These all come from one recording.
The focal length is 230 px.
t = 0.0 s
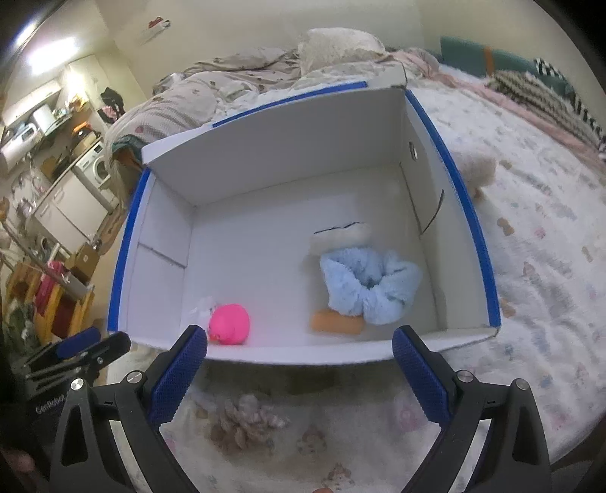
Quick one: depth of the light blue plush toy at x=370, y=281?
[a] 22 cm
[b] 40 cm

[a]

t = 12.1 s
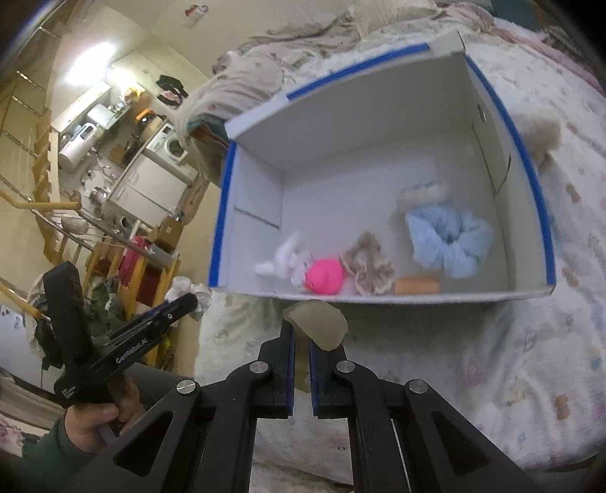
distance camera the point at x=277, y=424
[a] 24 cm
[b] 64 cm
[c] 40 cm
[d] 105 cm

[a]

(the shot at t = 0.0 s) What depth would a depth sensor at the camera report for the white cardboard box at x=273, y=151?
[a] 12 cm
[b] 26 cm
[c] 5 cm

[b]

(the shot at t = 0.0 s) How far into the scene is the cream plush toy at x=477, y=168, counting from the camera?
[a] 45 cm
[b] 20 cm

[b]

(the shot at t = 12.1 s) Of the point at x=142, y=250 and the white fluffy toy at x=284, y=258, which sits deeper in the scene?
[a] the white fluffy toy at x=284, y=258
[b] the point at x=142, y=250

[b]

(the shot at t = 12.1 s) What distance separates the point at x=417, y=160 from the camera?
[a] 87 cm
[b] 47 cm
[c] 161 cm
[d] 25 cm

[d]

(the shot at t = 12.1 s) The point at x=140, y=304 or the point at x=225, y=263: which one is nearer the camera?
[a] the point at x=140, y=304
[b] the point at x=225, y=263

[b]

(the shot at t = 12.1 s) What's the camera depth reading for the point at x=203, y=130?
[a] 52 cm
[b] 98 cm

[a]

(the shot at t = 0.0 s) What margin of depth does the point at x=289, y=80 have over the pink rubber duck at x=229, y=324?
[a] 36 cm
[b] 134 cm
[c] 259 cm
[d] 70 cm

[d]

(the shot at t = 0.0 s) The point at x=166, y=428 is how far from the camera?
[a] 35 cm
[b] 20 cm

[b]

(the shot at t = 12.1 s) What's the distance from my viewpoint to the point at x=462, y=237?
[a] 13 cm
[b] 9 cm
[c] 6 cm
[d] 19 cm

[d]

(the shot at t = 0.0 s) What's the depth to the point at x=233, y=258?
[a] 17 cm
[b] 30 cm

[b]

